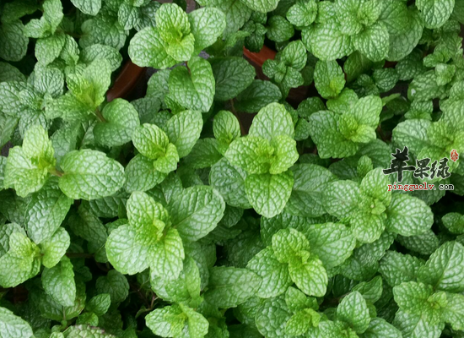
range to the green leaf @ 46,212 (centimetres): 43.7
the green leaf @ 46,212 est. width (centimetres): 2.5
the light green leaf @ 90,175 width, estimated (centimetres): 3.0
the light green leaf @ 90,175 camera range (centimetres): 42.6
